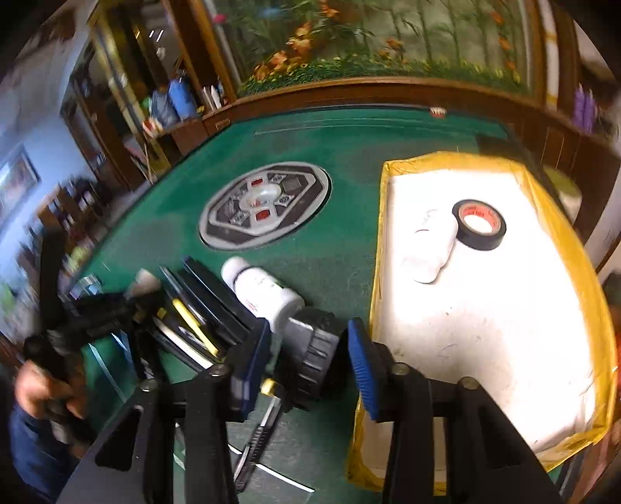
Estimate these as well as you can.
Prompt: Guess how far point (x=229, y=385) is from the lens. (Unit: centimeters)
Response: About 6.9 centimeters from the camera.

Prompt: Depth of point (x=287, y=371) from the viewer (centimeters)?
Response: 11.0 centimeters, roughly.

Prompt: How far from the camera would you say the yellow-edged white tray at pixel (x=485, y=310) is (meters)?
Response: About 0.146 meters.

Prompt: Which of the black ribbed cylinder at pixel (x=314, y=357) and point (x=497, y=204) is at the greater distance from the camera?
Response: Point (x=497, y=204) is the more distant one.

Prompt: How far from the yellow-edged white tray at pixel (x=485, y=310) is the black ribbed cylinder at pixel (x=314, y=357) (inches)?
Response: Just about 5.6 inches.

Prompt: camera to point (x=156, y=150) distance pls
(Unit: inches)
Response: Depth: 70.2 inches.

